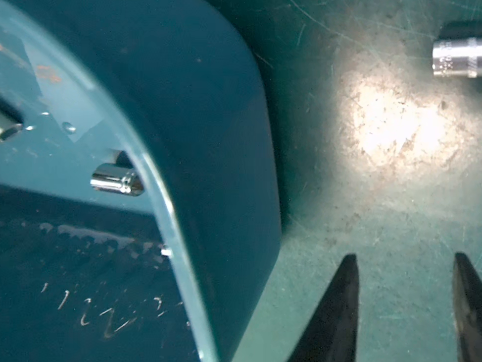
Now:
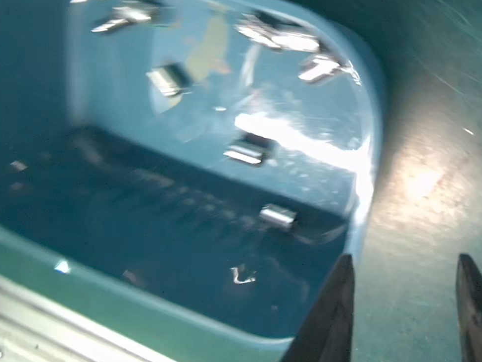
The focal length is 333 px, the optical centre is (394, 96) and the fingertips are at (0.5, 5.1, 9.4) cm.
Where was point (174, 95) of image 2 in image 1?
[5, 135]
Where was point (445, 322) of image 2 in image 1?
[426, 333]
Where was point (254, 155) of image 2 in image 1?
[124, 182]
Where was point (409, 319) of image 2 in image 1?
[384, 334]
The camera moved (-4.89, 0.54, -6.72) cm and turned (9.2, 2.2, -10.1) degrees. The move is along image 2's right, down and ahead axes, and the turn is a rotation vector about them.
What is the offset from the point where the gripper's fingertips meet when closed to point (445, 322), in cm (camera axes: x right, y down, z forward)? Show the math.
In image 1: (426, 333)
Lens distortion: small
Corrected for the turn = (426, 333) rotated by (-9.2, -2.2, 10.1) degrees = (364, 426)
Shift in y = 426 - 322 = 104 px
Pixels from centre = 426 - 96 = 330 px
Depth = (focal length * move down - pixels from centre * move ahead) / shift = (333 * 0.54 - 330 * (-6.72)) / 104 = (179.82 - (-2217.6)) / 104 = 2397.42 / 104 = 23.1 cm
Right of the camera ~ 3.5 cm
Down from the camera ~ 14.6 cm
From the fingertips = (right, down, depth) - fingertips = (3.5, 14.6, 23.1) - (0.5, 5.1, 9.4) = (3.0, 9.5, 13.7) cm
Would the fingertips close on that exact spot? no
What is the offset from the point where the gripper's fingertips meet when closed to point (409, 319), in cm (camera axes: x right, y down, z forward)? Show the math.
In image 1: (384, 334)
Lens distortion: small
Corrected for the turn = (384, 334) rotated by (-9.2, -2.2, 10.1) degrees = (316, 419)
Shift in y = 419 - 319 = 100 px
Pixels from centre = 419 - 96 = 323 px
Depth = (focal length * move down - pixels from centre * move ahead) / shift = (333 * 0.54 - 323 * (-6.72)) / 100 = (179.82 - (-2170.56)) / 100 = 2350.38 / 100 = 23.5 cm
Right of the camera ~ 1.1 cm
Down from the camera ~ 14.6 cm
From the fingertips = (right, down, depth) - fingertips = (1.1, 14.6, 23.5) - (0.5, 5.1, 9.4) = (0.6, 9.5, 14.1) cm
Would the fingertips close on that exact spot? no
